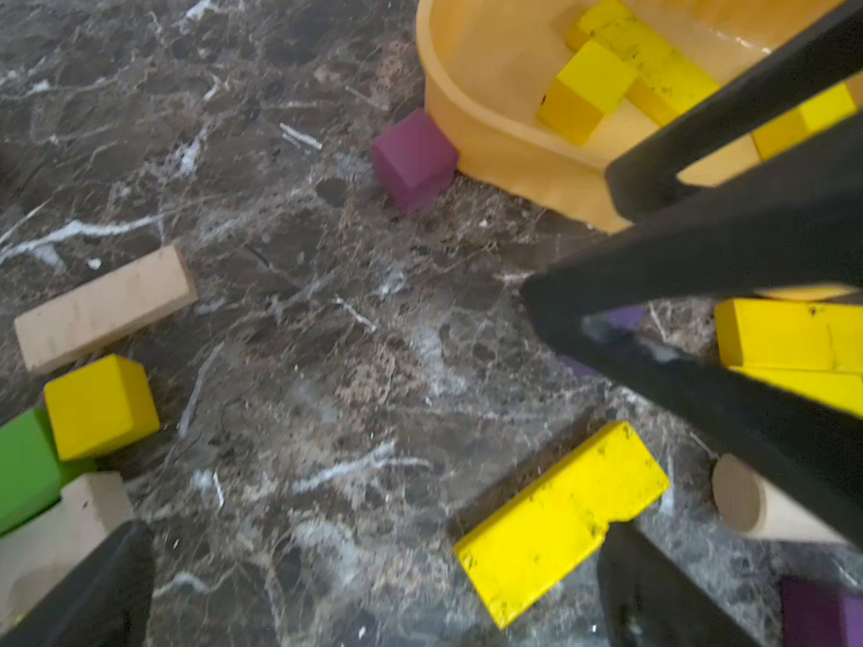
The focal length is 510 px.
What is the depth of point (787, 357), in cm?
22.7
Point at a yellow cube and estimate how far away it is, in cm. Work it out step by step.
Pixel: (97, 401)
Edges: (87, 365), (112, 450)
Apparent size = sqrt((112 - 87)^2 + (450 - 365)^2) = 89 px
True size ≈ 3.3 cm
Distance from the camera = focal length * true size / apparent size = 510 * 3.3 / 89 = 18.9 cm
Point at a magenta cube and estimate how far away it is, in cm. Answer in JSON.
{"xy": [850, 636], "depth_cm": 18.2}
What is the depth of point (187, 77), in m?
0.282
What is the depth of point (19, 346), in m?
0.236
